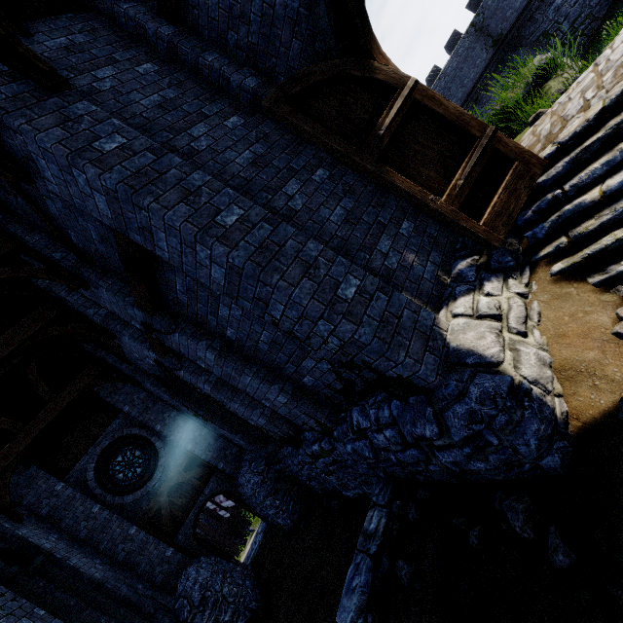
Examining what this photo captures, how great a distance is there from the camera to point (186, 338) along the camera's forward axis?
546 cm

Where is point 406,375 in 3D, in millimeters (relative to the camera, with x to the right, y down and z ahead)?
(997, 670, 3271)

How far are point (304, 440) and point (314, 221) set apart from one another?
5.10m

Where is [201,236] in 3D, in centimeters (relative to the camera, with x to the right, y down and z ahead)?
(-110, -75, 310)

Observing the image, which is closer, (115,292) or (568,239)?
(568,239)

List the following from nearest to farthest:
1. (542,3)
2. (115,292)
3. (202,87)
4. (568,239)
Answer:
(568,239) → (202,87) → (115,292) → (542,3)

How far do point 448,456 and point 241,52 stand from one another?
6299mm

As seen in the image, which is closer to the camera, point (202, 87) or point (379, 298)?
point (379, 298)

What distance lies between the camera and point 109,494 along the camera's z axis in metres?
11.2

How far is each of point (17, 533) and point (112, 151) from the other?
32.8ft

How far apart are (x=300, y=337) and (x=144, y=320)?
11.7 ft

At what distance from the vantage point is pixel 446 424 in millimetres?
3248

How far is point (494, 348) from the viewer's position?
3.18 metres

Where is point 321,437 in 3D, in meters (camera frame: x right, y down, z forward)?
(0.20, 2.50, 6.18)

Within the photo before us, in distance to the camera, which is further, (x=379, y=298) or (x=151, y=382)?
(x=151, y=382)

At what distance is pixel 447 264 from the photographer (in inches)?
178

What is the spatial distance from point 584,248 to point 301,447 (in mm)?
6520

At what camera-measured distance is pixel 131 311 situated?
5.62m

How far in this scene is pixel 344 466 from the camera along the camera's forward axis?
6258 mm

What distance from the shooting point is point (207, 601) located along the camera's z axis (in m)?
8.52

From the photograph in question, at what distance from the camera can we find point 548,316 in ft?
11.6

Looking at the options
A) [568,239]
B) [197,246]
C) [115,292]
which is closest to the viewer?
[197,246]

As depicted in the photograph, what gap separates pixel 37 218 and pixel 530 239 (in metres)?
7.64
